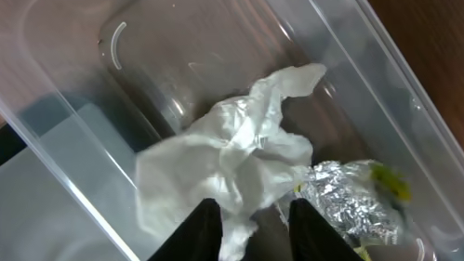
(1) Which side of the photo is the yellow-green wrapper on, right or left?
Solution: right
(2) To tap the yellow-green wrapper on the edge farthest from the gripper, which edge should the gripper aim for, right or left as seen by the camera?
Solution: right
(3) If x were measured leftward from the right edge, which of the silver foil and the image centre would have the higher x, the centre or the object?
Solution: the centre
